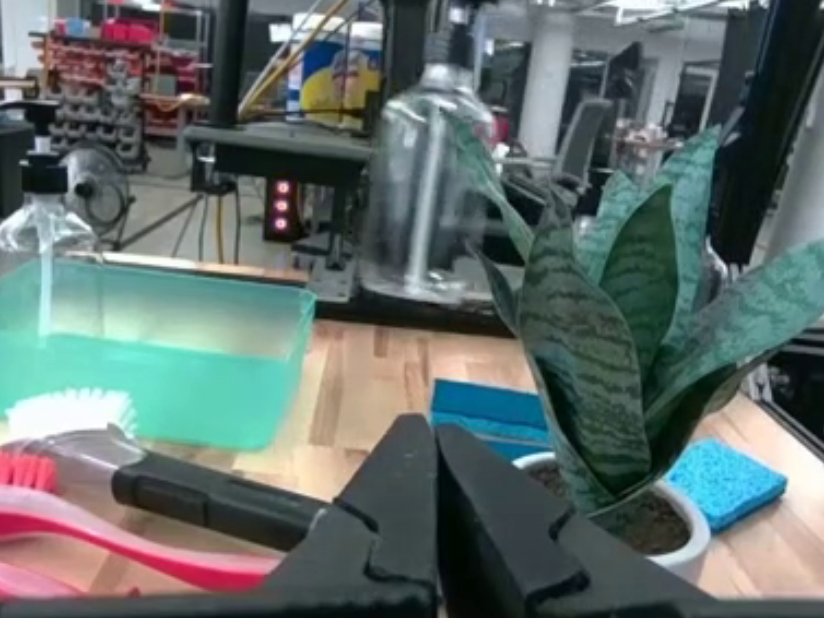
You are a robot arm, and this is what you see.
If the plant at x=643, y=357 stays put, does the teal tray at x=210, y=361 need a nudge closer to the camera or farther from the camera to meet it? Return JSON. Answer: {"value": "closer"}
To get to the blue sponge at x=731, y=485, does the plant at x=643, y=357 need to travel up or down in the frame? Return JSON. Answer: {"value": "down"}
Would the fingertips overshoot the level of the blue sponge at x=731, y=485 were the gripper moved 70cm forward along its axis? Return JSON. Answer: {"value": true}
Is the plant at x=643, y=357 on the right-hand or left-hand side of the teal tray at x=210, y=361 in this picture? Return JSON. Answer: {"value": "right"}
